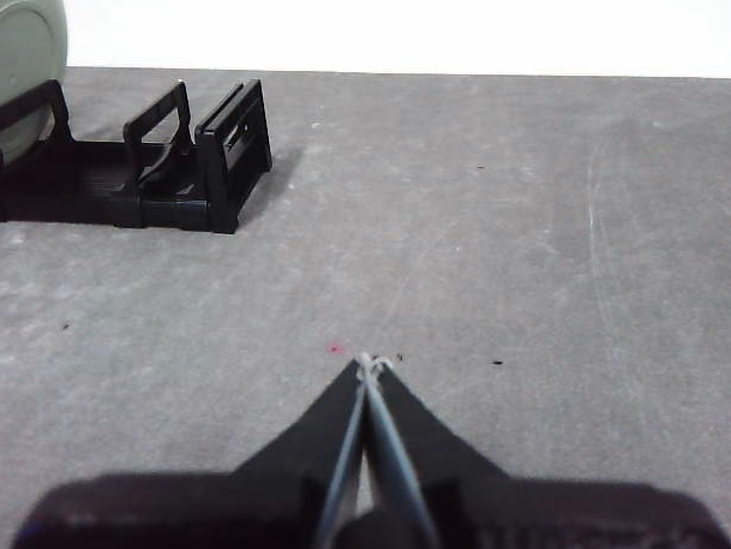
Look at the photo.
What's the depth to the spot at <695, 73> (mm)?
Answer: 672 mm.
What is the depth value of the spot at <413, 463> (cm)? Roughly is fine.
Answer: 8 cm.
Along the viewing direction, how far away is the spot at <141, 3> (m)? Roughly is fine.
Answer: 0.71 m.
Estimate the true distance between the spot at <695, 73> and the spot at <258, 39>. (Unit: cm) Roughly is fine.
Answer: 56 cm.
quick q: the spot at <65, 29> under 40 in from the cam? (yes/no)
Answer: Yes.
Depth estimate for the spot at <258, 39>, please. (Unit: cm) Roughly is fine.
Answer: 72 cm.
